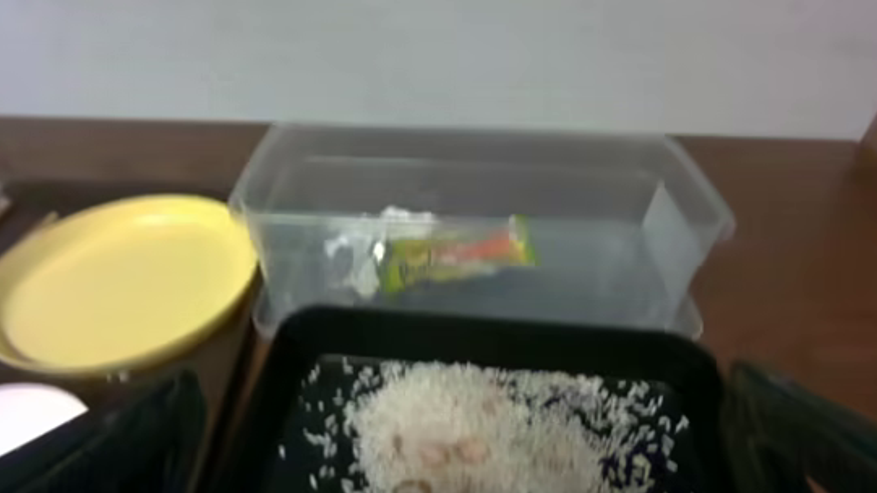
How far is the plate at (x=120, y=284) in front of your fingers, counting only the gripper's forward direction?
0.266 metres along the approach axis.
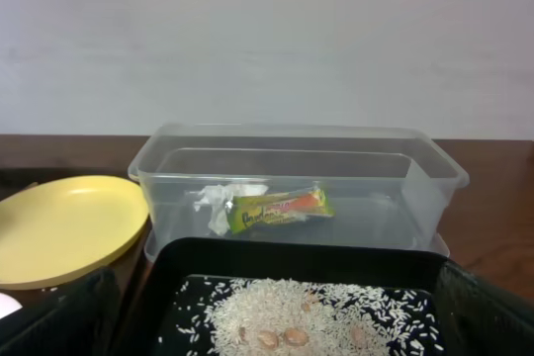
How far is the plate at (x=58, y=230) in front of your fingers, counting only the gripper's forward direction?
0.232 metres along the approach axis.
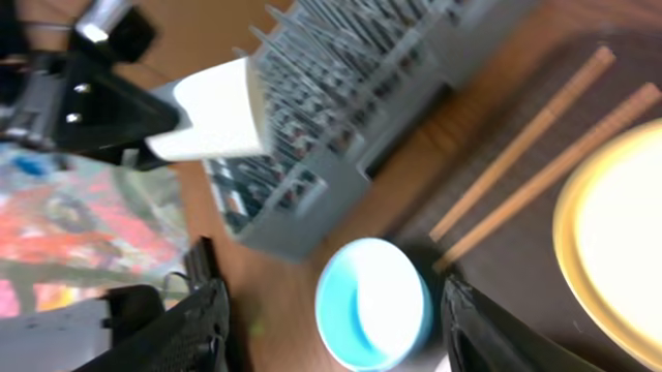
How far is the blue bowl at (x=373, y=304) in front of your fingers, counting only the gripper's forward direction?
0.202 metres along the approach axis.
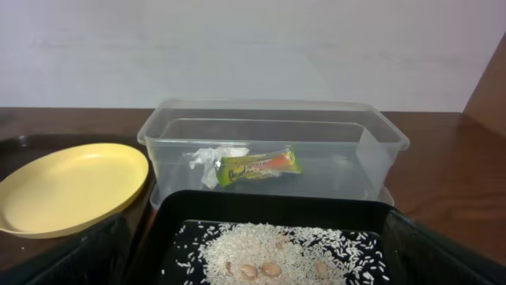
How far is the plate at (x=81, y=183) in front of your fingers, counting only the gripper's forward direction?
0.236 metres along the approach axis.
